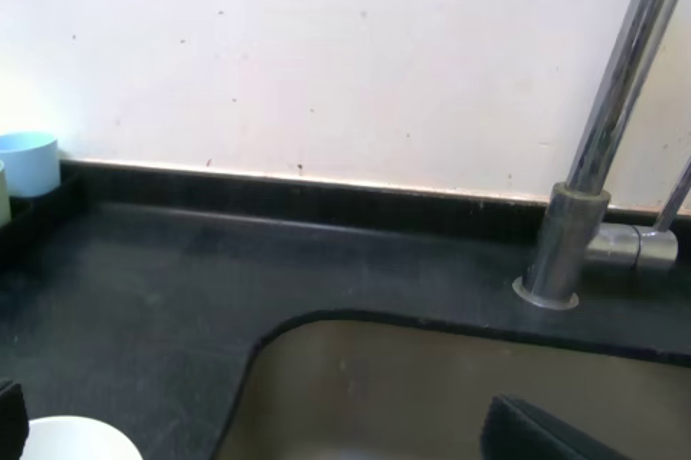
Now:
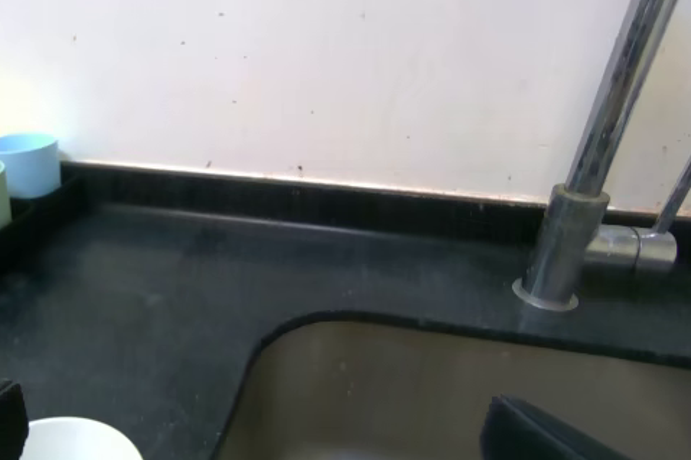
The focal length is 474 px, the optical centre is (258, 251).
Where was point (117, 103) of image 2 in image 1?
[117, 101]
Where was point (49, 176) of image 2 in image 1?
[49, 175]
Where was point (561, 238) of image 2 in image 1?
[562, 237]
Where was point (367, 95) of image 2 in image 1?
[367, 94]
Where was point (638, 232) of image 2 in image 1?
[639, 231]
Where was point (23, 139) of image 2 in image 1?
[23, 137]
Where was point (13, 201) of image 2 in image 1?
[13, 199]
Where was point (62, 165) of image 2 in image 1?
[62, 163]
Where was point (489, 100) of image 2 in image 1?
[490, 98]
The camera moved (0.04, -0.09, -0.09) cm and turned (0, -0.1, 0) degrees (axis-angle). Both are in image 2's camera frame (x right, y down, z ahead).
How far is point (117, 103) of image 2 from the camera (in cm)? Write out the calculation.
Same point in image 1: (117, 101)
Lens distortion: small
With the camera's turn undone = (117, 101) rotated by (0, 0.1, 0) degrees = (118, 101)
Shift in y = 101 − 103 = -2 px, too small to triangulate
Depth ≈ 51.1 cm
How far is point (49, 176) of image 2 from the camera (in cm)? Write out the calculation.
Same point in image 1: (49, 175)
Lens distortion: small
With the camera's turn undone = (49, 175) rotated by (0, 0.1, 0) degrees = (50, 175)
Shift in x = 50 − 49 = 1 px, too small to triangulate
Depth ≈ 50.3 cm
